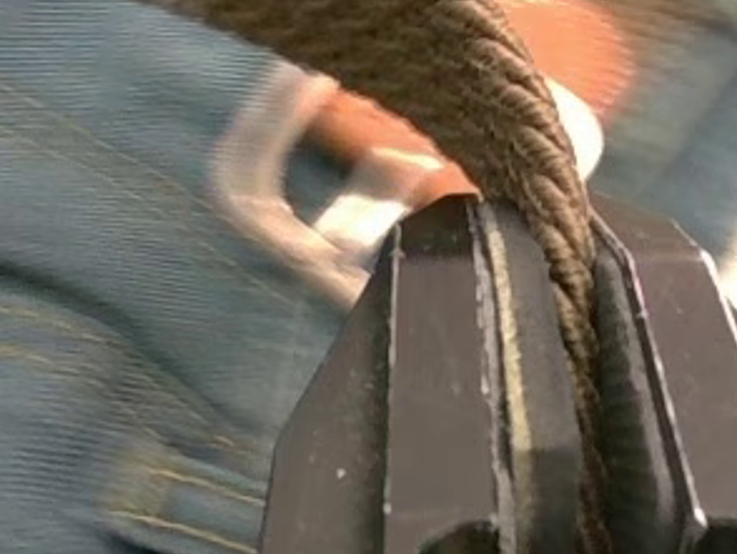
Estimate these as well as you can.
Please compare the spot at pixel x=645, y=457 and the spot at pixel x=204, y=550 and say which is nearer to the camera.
The spot at pixel x=645, y=457.
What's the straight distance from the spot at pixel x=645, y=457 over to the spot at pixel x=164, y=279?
Roughly 9.1 cm.
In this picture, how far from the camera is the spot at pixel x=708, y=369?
Roughly 6.3 cm.
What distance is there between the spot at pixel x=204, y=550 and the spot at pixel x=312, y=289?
Roughly 3.7 cm.
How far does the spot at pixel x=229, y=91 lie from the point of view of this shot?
Roughly 14.8 cm.
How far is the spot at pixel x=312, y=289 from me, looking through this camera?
Roughly 14.1 cm.
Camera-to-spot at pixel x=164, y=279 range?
Roughly 13.9 cm.
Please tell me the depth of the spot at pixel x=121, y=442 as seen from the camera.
Roughly 13.0 cm.
